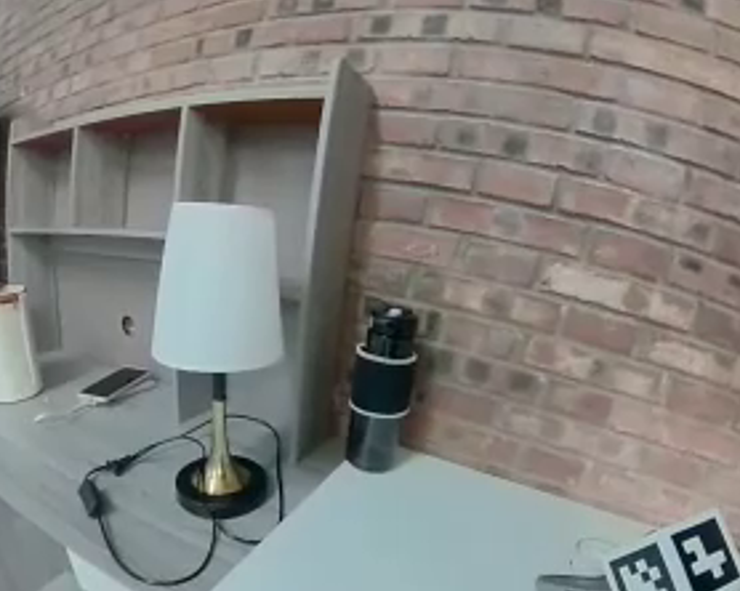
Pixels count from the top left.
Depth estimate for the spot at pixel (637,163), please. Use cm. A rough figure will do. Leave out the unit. 52
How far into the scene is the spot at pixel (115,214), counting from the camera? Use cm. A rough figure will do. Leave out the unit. 85
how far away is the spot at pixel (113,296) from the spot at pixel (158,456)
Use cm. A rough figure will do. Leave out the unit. 52
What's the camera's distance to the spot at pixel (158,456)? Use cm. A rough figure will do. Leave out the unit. 57
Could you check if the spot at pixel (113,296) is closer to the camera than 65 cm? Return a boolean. false
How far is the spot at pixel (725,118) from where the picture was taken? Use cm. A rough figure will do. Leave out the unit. 46
